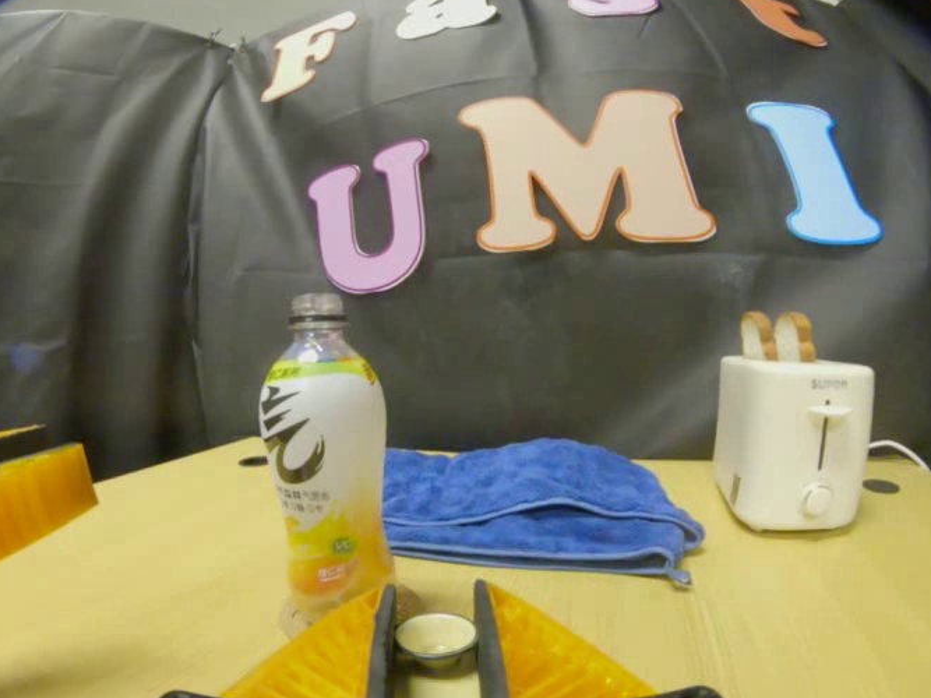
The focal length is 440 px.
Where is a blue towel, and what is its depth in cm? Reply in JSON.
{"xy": [546, 506], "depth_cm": 35.1}
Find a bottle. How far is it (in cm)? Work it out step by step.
Position in the image: (323, 418)
Opposite edges: (270, 467), (384, 454)
Apparent size = sqrt((384 - 270)**2 + (467 - 454)**2) = 115 px
True size ~ 5.7 cm
Distance from the camera = focal length * true size / apparent size = 440 * 5.7 / 115 = 21.8 cm
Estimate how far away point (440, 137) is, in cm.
68.4
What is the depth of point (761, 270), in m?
0.507
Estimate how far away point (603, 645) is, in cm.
21.3
